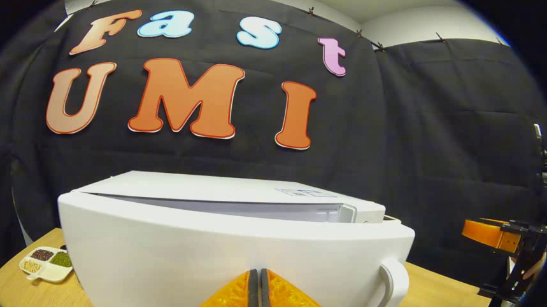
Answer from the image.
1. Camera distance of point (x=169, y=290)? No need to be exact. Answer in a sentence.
The photo places point (x=169, y=290) at a depth of 4 inches.
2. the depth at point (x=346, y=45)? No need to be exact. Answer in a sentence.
Seen from the camera, point (x=346, y=45) lies at a depth of 37 inches.
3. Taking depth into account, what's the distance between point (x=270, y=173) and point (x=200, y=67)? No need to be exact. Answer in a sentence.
The direct distance between point (x=270, y=173) and point (x=200, y=67) works out to 21 inches.
